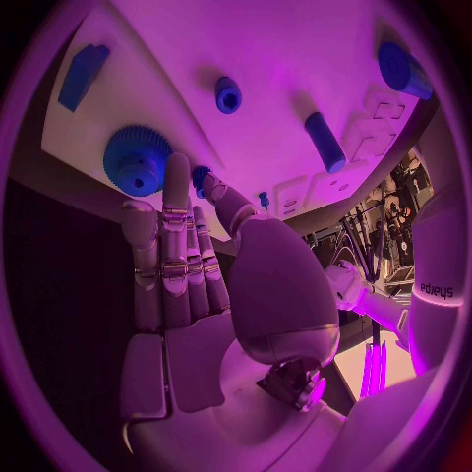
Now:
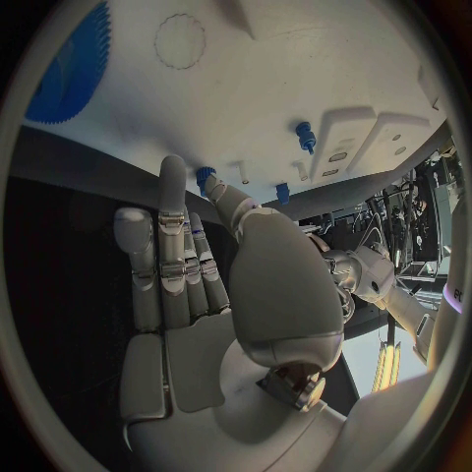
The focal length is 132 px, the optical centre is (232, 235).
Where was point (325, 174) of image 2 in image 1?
[286, 213]
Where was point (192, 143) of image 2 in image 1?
[201, 207]
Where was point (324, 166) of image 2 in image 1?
[282, 209]
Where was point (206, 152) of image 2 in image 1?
[208, 211]
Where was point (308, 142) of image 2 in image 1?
[264, 203]
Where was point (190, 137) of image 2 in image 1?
[200, 205]
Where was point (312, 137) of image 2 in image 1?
[266, 200]
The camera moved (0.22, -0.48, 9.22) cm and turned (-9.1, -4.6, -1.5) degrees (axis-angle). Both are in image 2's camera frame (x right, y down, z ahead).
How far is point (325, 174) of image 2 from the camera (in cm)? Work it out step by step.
Match in image 1: (286, 213)
Lens distortion: too large to triangulate
Depth: about 15.5 cm
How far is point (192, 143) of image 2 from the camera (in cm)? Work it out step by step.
Match in image 1: (201, 207)
Lens distortion: too large to triangulate
Depth: about 9.3 cm
